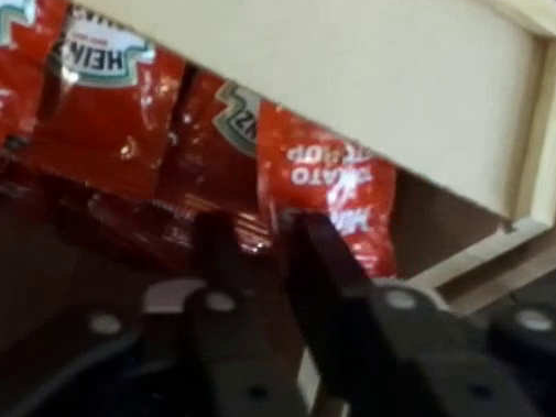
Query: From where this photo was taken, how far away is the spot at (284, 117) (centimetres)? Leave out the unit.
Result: 16.5
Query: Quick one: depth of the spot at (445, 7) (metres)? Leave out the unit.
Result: 0.164
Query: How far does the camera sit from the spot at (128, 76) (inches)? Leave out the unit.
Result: 5.9
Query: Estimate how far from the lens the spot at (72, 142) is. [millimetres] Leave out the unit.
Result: 152
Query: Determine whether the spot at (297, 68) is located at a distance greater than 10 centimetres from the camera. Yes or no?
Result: yes
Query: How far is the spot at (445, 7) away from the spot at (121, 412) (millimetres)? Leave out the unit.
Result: 100
